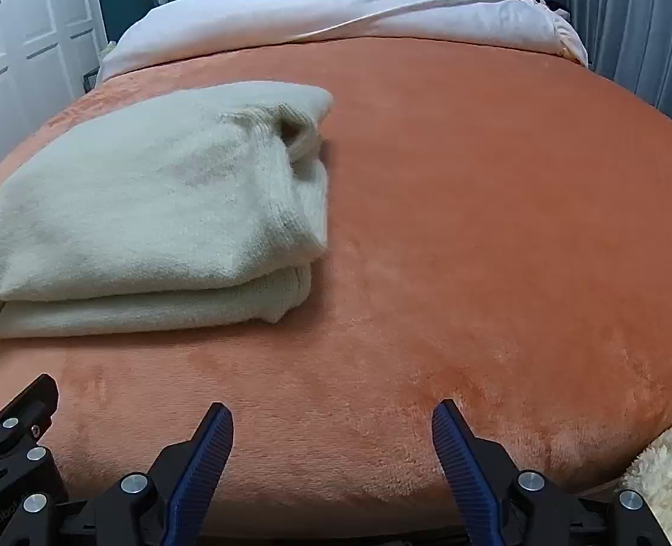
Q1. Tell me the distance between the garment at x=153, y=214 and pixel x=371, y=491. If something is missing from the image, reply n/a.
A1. 17 cm

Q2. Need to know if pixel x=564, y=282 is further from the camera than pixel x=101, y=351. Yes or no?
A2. yes

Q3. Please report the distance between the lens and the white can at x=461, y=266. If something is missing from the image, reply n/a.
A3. n/a

